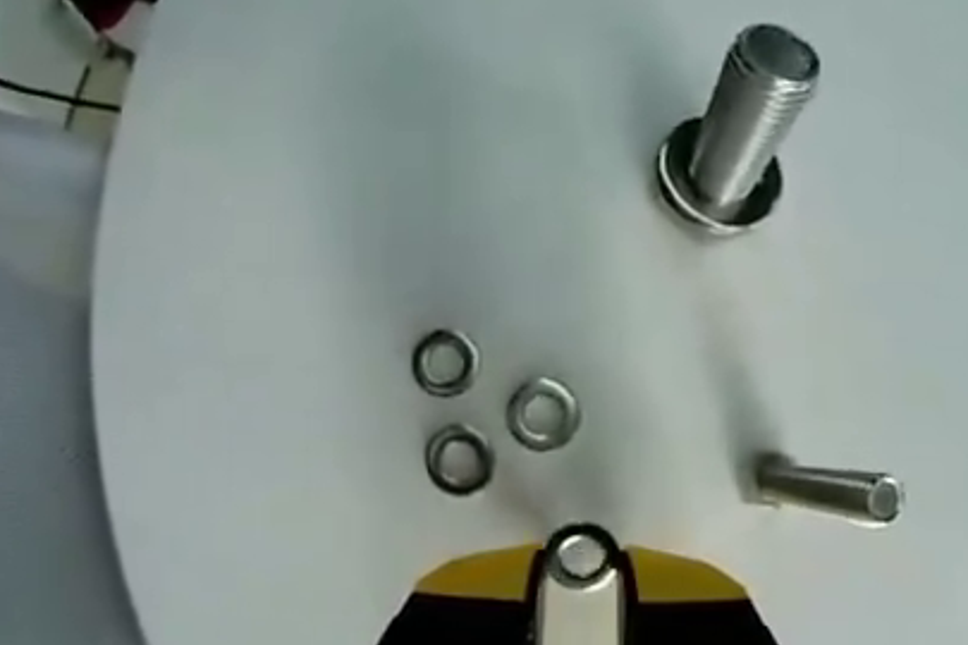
Q: Depth of the small washer @ [538, 433] from the viewer?
A) 5 inches
B) 10 inches
C) 1 inch
D) 3 inches
A: A)
